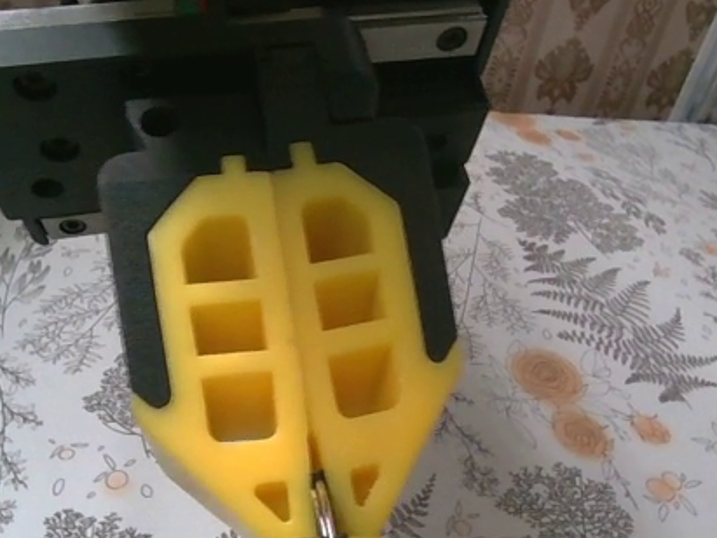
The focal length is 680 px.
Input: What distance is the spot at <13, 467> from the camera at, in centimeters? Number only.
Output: 26.6
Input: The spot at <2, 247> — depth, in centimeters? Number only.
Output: 38.3
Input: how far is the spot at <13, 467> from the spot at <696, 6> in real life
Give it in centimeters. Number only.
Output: 78.5
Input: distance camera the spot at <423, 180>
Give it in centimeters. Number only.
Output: 11.3
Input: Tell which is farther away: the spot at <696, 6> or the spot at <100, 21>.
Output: spot at <696, 6>
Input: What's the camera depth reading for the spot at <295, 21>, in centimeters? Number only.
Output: 11.9
